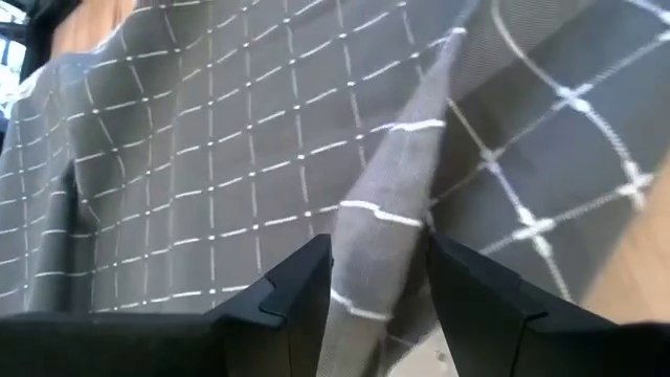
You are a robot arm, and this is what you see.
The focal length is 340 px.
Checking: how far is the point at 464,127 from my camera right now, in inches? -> The point at 464,127 sits about 5.2in away.
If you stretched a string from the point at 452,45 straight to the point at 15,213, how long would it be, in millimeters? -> They're about 362mm apart.
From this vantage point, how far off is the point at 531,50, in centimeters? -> 12.3cm from the camera.
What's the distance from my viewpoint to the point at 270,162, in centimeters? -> It's 18.9cm away.
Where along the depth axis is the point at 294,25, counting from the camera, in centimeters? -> I'd estimate 20.0cm.
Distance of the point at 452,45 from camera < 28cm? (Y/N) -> Y.
